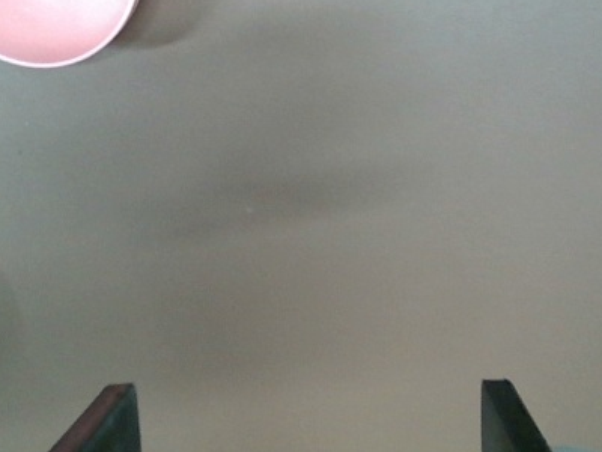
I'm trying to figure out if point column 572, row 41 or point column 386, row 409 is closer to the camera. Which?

Point column 572, row 41.

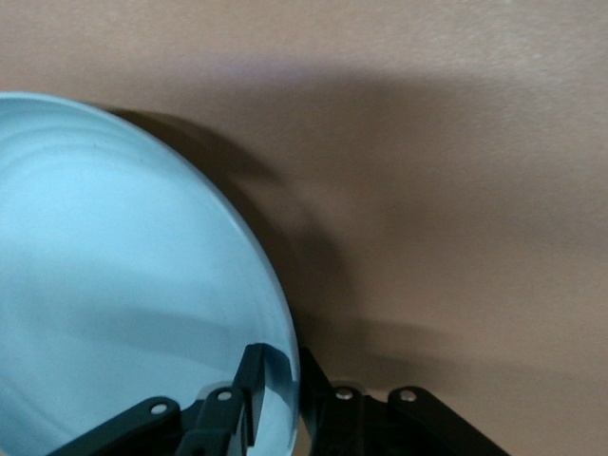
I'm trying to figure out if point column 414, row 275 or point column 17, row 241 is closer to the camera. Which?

Point column 414, row 275.

